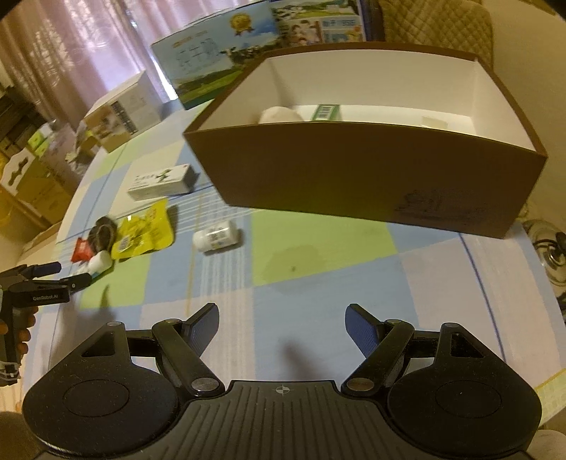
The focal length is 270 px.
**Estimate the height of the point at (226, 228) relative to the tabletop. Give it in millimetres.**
approx. 24 mm

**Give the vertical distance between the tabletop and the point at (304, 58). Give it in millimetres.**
approx. 95 mm

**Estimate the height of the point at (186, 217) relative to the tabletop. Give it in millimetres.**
approx. 0 mm

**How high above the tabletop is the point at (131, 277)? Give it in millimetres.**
approx. 0 mm

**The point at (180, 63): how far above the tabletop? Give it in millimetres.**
approx. 126 mm

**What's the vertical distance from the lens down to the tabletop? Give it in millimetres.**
approx. 230 mm

